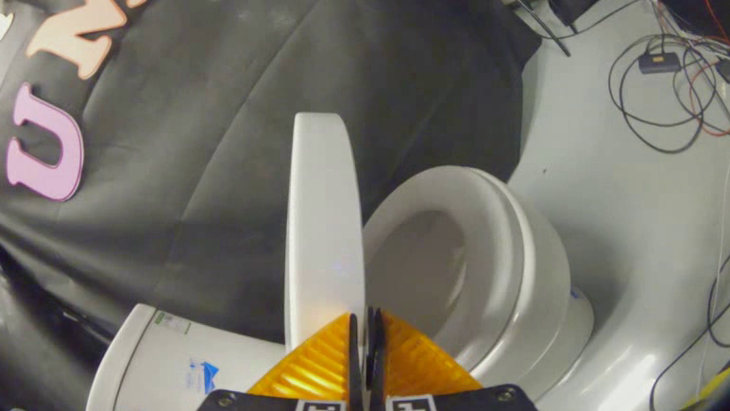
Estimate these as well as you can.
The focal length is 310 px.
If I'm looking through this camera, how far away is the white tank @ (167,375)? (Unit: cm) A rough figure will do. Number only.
31
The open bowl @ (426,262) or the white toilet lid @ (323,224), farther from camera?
open bowl
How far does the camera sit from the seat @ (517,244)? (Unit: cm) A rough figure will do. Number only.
23
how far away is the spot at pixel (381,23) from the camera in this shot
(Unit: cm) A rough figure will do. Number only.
58
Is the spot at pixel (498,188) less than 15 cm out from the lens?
no
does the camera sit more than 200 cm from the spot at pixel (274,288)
no
